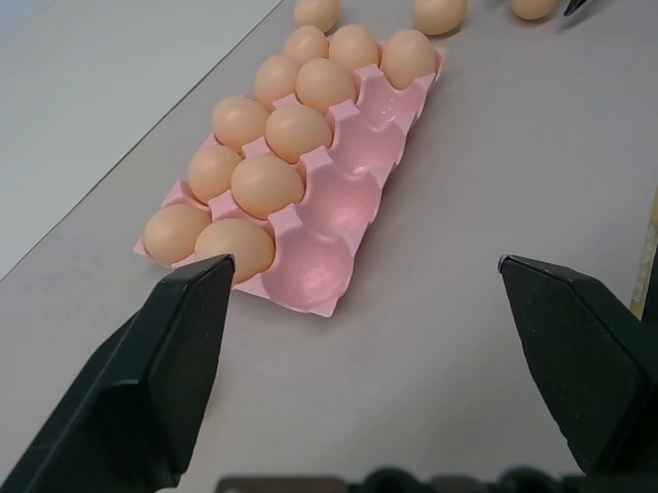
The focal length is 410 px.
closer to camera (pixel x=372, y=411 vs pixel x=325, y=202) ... pixel x=372, y=411
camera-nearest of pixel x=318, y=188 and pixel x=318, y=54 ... pixel x=318, y=188
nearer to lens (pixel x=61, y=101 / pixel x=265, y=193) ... pixel x=265, y=193
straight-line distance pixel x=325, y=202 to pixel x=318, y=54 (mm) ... 133
